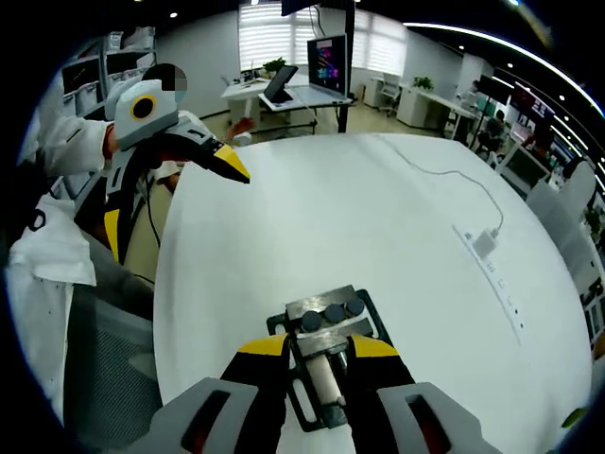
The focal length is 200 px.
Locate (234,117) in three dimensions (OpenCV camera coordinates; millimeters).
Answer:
(-1021, -1621, 2142)

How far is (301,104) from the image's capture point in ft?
1.661

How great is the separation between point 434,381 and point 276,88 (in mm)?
841

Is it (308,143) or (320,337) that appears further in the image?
(308,143)

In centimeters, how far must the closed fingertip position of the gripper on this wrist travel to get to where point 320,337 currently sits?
6.6

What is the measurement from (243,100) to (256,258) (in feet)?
8.327

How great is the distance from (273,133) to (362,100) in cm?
270.1

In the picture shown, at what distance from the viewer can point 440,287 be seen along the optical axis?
10.33 inches

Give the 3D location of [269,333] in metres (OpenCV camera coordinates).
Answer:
(-0.051, 0.111, 0.219)

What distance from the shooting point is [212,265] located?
279 millimetres

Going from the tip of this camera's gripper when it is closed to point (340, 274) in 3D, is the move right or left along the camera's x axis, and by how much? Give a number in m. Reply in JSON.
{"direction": "right", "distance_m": 0.036}

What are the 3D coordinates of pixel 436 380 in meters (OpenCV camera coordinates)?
(0.161, 0.182, 0.176)

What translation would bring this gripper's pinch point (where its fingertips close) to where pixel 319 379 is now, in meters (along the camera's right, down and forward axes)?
(0.004, 0.080, 0.044)

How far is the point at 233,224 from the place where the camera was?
0.330m

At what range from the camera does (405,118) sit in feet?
9.085

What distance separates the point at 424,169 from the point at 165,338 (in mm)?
682

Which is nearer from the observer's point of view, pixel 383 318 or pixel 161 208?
pixel 383 318

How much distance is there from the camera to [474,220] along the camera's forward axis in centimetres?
36.2

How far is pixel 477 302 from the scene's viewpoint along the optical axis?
241mm

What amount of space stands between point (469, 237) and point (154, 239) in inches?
69.96

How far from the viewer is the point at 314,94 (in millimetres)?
594

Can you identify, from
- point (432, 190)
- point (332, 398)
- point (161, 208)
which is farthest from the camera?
point (161, 208)

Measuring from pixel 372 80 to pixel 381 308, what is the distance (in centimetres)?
441.9

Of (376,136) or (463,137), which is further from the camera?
(463,137)

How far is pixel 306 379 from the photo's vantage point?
183mm

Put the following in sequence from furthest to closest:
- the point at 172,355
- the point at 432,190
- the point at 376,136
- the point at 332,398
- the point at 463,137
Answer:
the point at 463,137 → the point at 376,136 → the point at 432,190 → the point at 172,355 → the point at 332,398

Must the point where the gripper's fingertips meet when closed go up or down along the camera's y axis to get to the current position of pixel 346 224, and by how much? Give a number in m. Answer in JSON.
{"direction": "up", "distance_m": 0.089}
